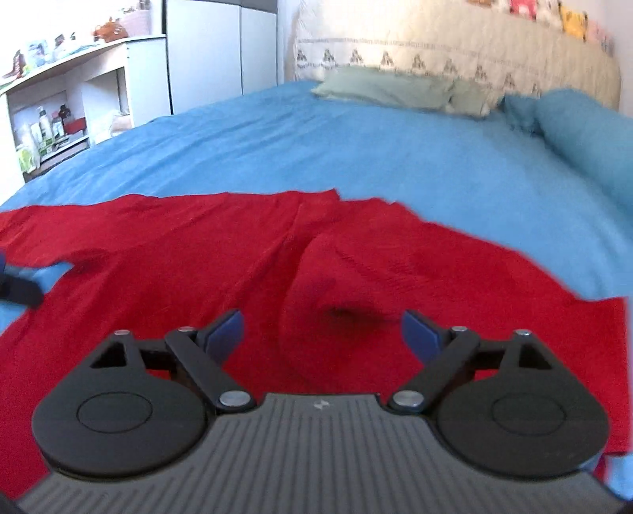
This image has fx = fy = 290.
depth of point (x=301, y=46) ~50.4 in.
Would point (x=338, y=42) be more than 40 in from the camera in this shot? Yes.
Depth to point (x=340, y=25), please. ~45.6 in.
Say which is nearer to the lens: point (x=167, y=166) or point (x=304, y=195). Point (x=304, y=195).
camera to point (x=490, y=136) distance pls ~29.1 in.
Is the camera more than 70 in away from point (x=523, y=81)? No.
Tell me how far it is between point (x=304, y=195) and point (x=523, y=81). ~52.8 in.
